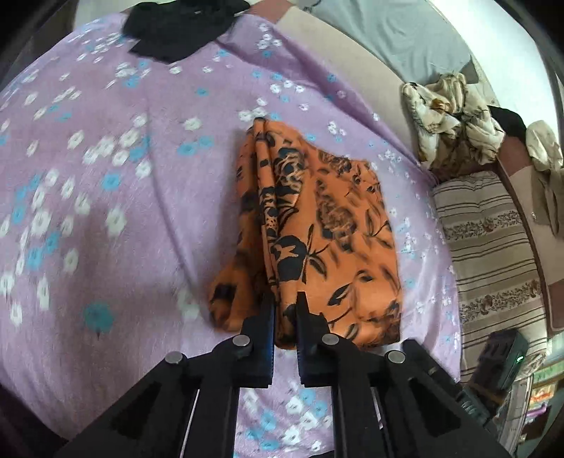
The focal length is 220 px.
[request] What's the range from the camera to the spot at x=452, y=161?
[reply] 0.551 m
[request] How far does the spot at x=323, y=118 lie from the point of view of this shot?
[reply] 0.412 m
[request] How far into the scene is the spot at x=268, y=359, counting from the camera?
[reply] 0.072 m
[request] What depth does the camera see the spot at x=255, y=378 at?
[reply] 0.065 m
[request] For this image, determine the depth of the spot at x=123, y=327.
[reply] 0.127 m
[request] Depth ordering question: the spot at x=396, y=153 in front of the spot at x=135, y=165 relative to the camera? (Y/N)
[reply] N
